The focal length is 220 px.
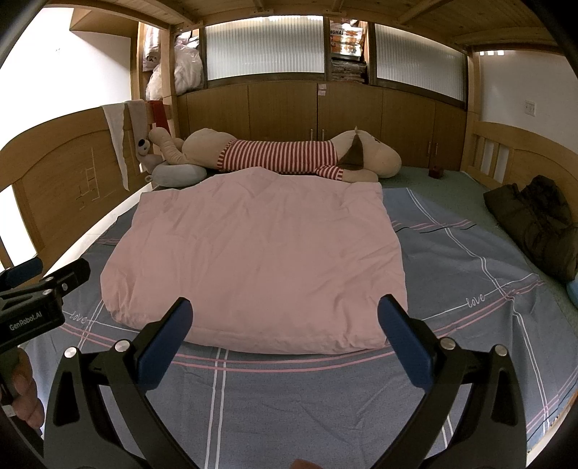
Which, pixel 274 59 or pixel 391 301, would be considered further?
pixel 274 59

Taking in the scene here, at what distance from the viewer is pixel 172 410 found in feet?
0.655

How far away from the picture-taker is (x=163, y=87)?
941mm

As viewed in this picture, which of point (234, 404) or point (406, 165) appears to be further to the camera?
point (406, 165)

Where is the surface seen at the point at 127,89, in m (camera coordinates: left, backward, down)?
(1.864, -1.660, -1.711)

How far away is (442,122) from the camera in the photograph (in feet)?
3.457

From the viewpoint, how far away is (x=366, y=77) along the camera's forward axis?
1.099m

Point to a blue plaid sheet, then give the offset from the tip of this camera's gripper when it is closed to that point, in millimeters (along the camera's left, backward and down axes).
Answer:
[470, 274], offset (-442, -274, 57)

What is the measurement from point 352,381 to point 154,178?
1071mm

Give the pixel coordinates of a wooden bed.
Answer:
(513, 159)

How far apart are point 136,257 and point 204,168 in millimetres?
762

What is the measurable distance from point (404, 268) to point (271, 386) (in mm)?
368

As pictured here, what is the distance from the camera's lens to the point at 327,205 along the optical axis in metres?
0.388

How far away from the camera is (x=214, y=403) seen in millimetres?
220

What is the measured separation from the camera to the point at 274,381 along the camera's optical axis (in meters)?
0.253

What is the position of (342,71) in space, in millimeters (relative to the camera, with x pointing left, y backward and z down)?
(-363, -1152, -1083)

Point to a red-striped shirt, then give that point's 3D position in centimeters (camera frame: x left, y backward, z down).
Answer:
[282, 155], at (2.3, -94.8, -35.6)

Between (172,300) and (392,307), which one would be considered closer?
(392,307)

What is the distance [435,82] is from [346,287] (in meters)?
1.522

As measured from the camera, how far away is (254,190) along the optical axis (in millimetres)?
393
